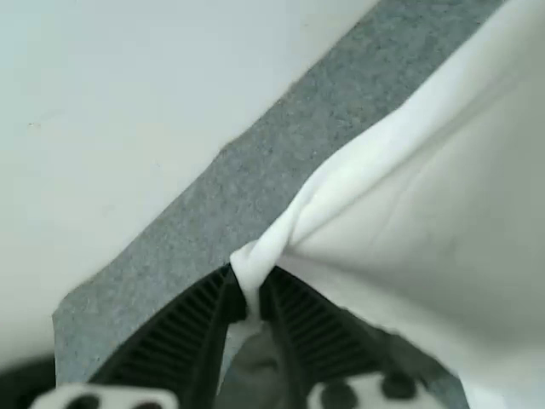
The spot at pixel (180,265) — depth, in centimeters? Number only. 44.7
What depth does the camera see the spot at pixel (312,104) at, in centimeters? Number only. 41.3
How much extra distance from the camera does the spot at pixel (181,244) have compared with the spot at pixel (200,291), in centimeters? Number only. 34.6
